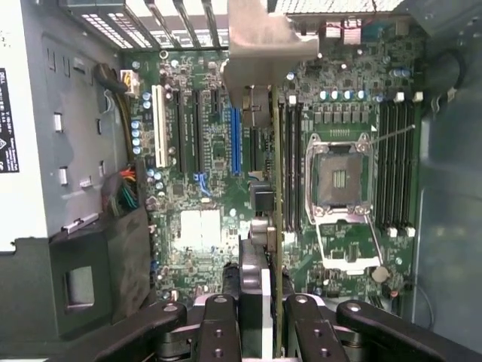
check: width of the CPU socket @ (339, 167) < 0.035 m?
no

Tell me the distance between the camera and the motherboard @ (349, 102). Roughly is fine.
~0.32 m

